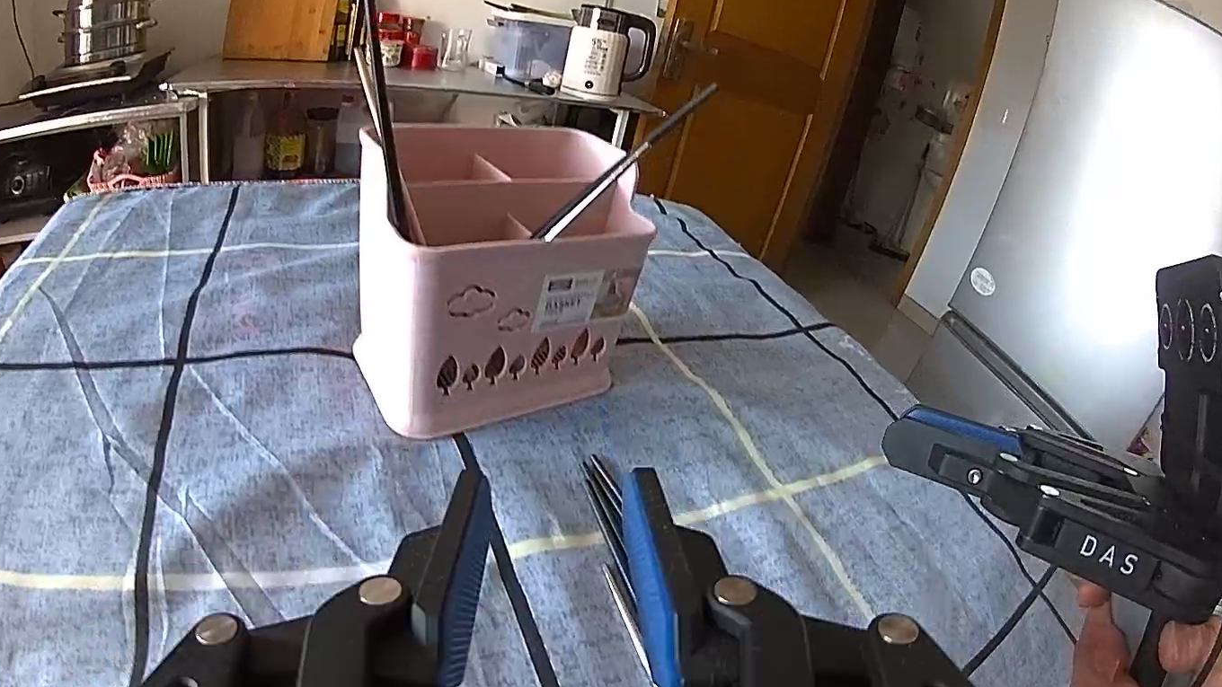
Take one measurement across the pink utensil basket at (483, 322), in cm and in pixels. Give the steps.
Actual size ~ 17.4 cm
Edge pixels: (501, 420), (508, 128)
Apparent size = sqrt((508 - 501)**2 + (420 - 128)**2) = 292 px
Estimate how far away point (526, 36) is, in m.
1.309
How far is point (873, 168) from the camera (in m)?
3.118
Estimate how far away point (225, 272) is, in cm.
37.1
